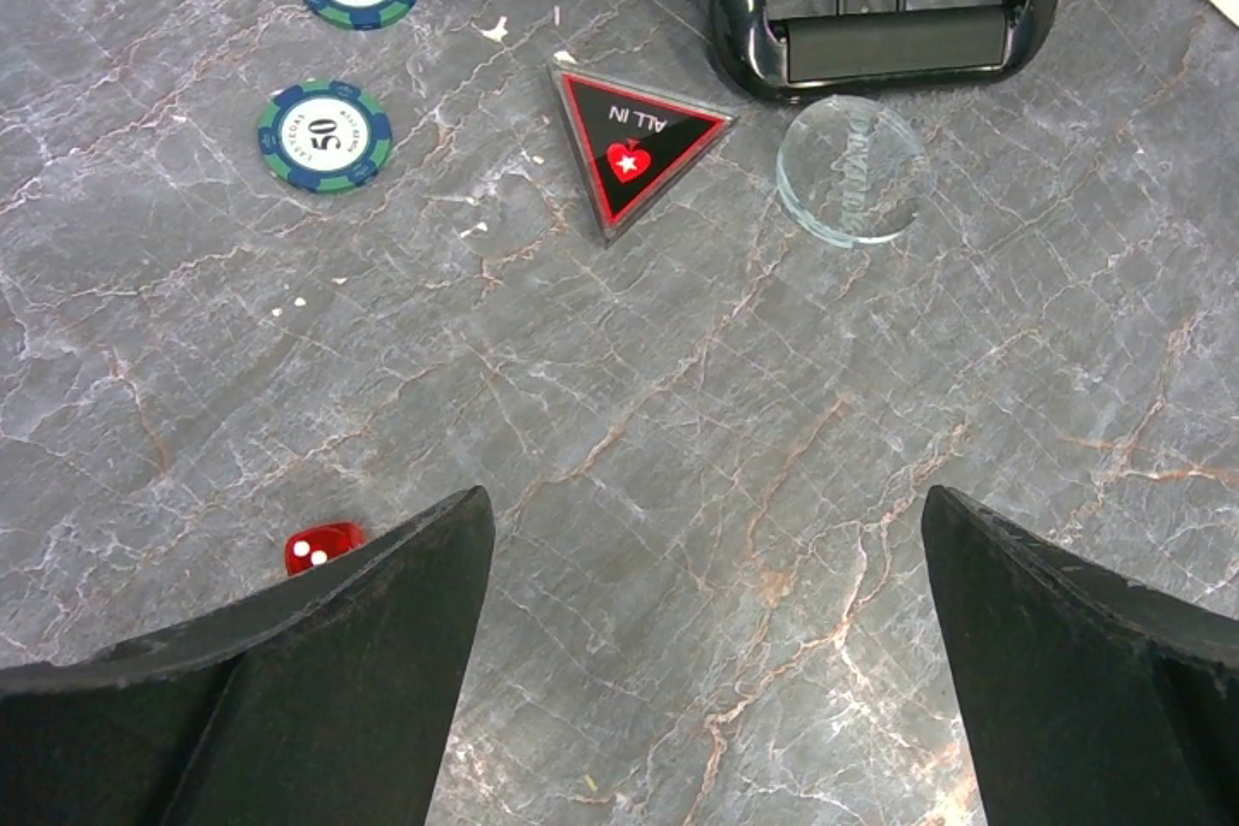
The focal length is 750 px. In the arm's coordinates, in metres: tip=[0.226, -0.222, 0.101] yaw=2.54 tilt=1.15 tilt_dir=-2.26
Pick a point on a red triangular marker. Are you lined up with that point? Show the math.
Red triangular marker: at (642, 133)
Going straight down, the gripper lands at: (658, 547)
Error right in the image ≈ -0.008 m
Error up in the image ≈ 0.140 m
Image right, in the arm's axes = (cos(yaw), sin(yaw)) = (cos(2.54), sin(2.54)) = (-0.824, 0.566)
Image up, in the arm's axes = (-sin(yaw), cos(yaw)) = (-0.566, -0.824)
Move = error right · image right + error up · image up = -0.008 · (-0.824, 0.566) + 0.140 · (-0.566, -0.824) = (-0.073, -0.120) m
Target = tip + move = (0.226, -0.222) + (-0.073, -0.120) = (0.153, -0.342) m
Distance to move = √((-0.073)² + (-0.120)²) = 0.140 m
Lined up (within 0.02 m)? 0.140 ≥ 0.02, so no
